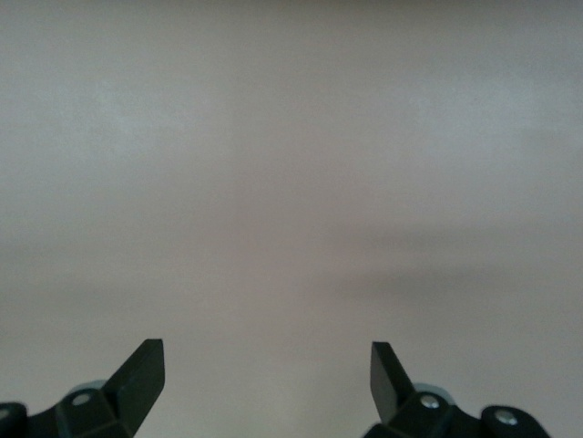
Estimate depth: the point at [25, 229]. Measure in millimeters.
~558mm.
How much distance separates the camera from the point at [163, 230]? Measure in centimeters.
~57.0cm.
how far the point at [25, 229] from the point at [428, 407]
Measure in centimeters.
~65.4cm.
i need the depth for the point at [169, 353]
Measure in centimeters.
~60.5cm.
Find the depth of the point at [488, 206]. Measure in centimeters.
~59.0cm.
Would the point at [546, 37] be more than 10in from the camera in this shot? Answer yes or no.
Yes.
